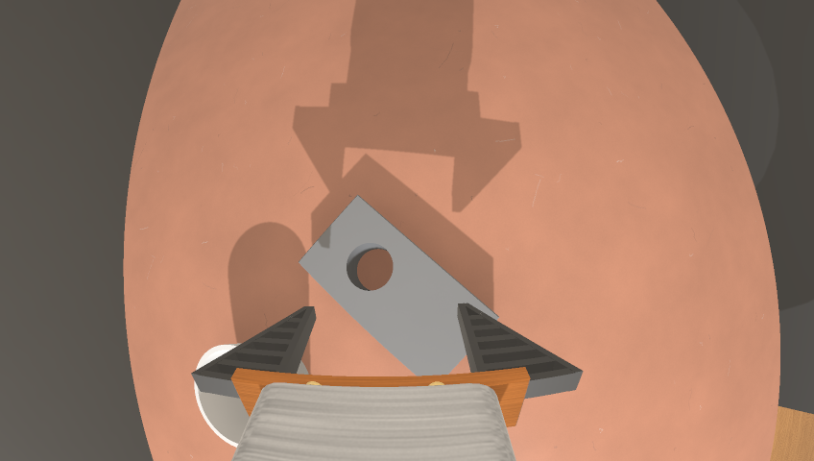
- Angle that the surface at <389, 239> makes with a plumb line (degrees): 90
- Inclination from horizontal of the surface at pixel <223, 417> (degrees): 86
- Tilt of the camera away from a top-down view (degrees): 14
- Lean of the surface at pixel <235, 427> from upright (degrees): 4
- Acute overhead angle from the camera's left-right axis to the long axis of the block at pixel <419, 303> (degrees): 42
